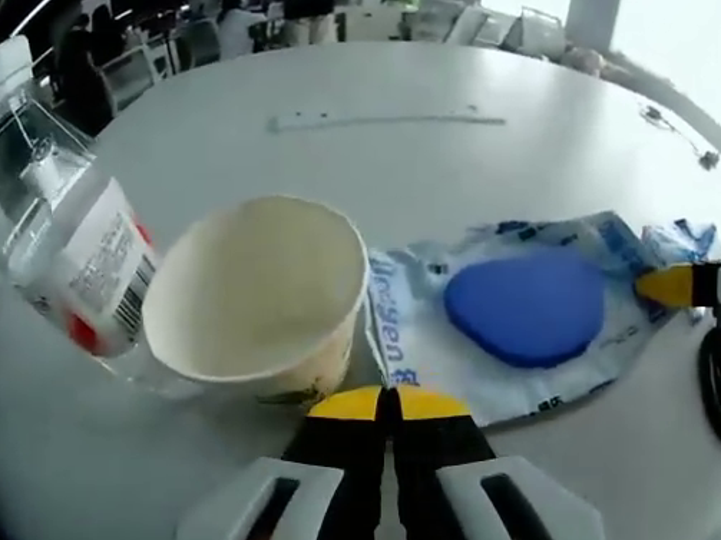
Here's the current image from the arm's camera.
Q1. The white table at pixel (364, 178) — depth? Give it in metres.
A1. 0.249 m

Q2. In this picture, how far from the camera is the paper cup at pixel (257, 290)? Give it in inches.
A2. 4.9 in

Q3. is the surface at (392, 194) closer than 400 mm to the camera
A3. Yes

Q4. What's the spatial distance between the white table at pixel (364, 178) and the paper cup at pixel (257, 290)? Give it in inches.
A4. 6.2 in

